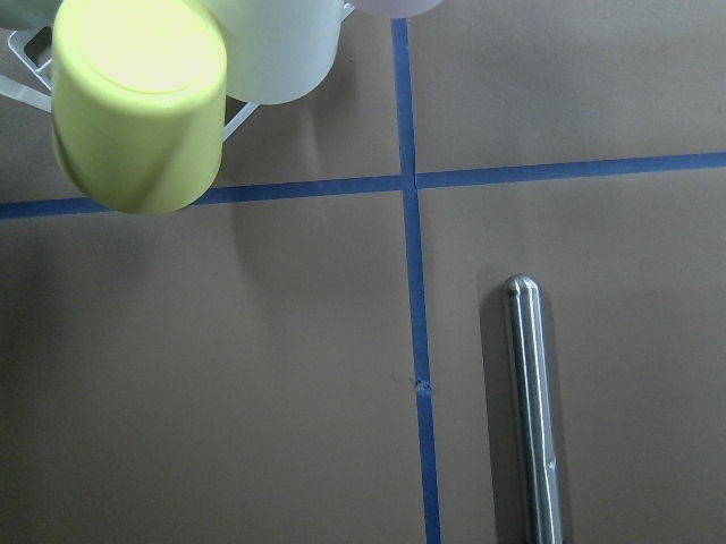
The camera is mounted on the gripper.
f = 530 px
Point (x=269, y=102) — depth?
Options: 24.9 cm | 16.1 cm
24.9 cm
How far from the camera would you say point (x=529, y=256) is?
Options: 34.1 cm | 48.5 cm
34.1 cm
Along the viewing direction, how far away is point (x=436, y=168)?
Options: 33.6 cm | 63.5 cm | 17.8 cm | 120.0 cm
33.6 cm
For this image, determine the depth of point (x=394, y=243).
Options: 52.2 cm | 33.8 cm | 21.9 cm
33.8 cm
